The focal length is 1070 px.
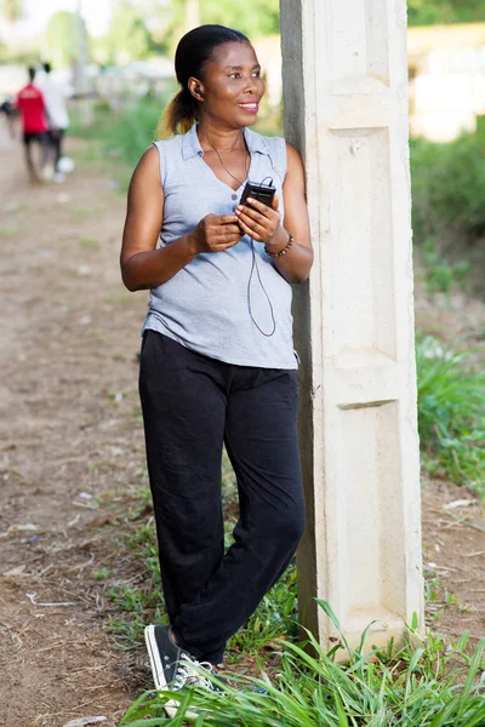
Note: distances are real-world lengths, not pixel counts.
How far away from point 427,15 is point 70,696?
3857 cm

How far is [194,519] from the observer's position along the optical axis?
297 centimetres

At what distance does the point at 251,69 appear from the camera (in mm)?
2906

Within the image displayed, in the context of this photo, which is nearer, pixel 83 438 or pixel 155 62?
pixel 83 438

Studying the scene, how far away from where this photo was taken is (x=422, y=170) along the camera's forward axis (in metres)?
12.5

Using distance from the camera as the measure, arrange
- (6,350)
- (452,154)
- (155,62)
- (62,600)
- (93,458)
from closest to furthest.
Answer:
(62,600)
(93,458)
(6,350)
(452,154)
(155,62)

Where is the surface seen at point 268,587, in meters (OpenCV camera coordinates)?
(0.07, 0.63, 2.98)

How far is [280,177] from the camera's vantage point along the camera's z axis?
2.96 m

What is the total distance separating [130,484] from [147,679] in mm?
1770

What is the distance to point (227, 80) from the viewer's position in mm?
2893

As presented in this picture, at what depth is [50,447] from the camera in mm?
5707

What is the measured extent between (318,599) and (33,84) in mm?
13949

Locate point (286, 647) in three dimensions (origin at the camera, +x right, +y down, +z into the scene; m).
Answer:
(0.14, 0.90, 3.37)

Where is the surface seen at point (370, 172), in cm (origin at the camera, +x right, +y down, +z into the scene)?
(37, -55, 307)

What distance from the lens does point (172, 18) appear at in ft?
183

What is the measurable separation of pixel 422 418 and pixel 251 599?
2.54 metres

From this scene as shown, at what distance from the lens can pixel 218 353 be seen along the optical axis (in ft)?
9.36

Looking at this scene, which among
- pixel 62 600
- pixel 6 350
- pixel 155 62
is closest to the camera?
pixel 62 600

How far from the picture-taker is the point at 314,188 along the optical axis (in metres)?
3.03

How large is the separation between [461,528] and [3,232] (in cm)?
912

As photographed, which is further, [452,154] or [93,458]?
[452,154]

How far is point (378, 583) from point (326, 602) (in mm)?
210

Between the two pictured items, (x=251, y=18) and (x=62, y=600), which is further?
(x=251, y=18)
